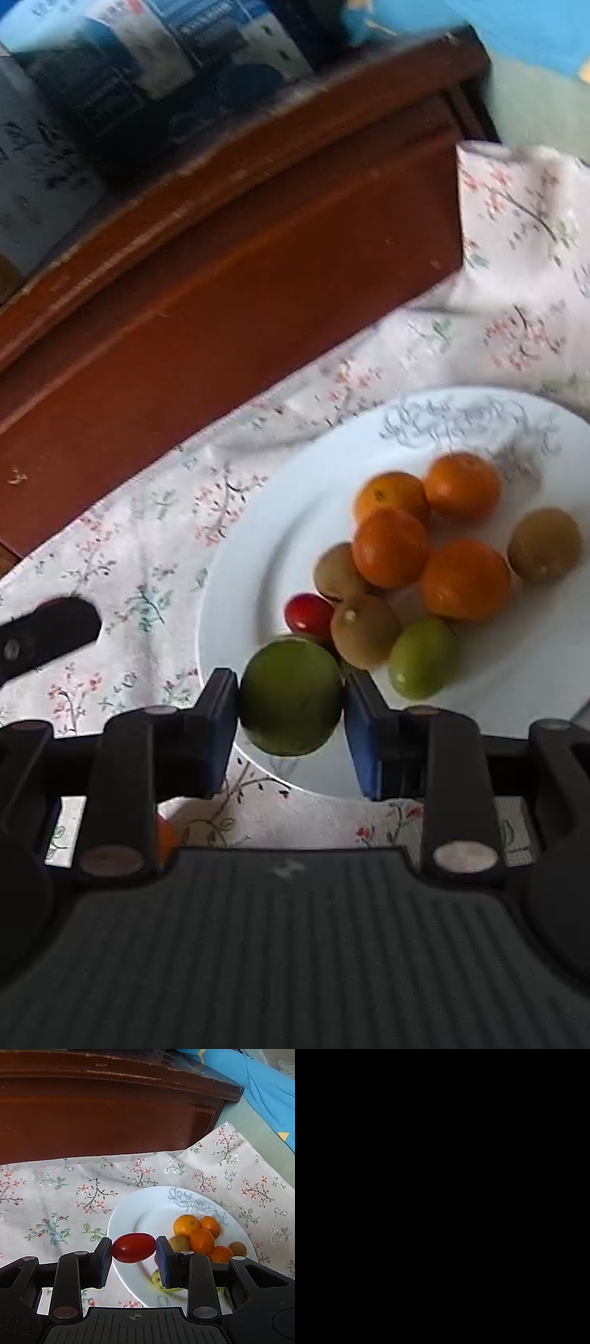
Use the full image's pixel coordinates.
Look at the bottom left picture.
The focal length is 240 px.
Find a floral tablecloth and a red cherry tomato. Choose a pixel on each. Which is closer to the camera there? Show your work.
Floral tablecloth: at (7, 1207), depth ≈ 25.7 cm
Red cherry tomato: at (133, 1247), depth ≈ 14.3 cm
Comparison: 14.3 < 25.7
Closer: red cherry tomato
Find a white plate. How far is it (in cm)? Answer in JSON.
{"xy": [135, 1210], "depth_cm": 30.3}
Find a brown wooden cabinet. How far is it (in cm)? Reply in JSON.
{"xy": [71, 1118], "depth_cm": 29.2}
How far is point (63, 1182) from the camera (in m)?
0.304
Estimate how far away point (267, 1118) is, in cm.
34.6
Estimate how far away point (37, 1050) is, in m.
0.200
